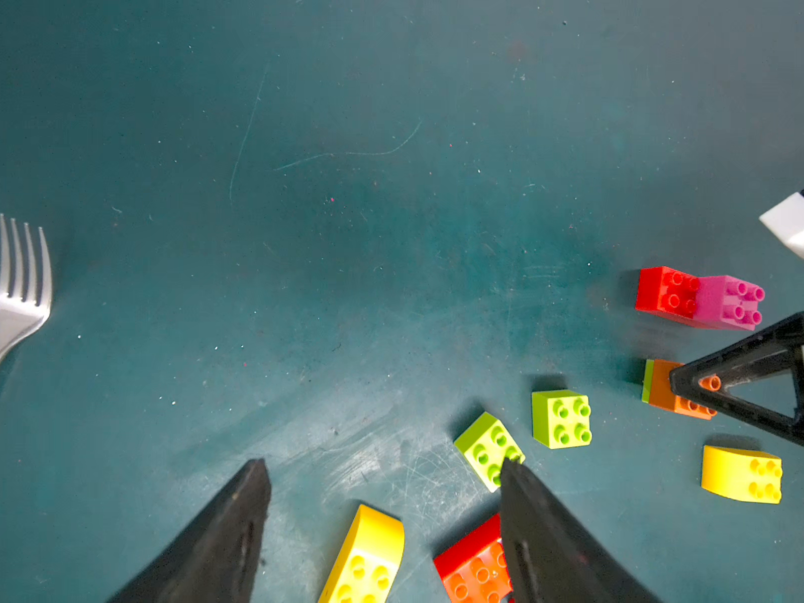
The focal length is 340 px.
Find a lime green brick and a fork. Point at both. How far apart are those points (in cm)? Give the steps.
Lime green brick: at (488, 444), depth ≈ 22.2 cm
Fork: at (22, 308), depth ≈ 18.7 cm
Offset across the image ≈ 28.2 cm
Depth offset = 22.2 - 18.7 = 3.5 cm
Distance = √(offset across the image² + depth offset²) = √(28.2² + 3.5²) = 28.4 cm
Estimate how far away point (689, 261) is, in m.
0.27
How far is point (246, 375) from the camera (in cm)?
21.1
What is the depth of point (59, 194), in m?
0.20
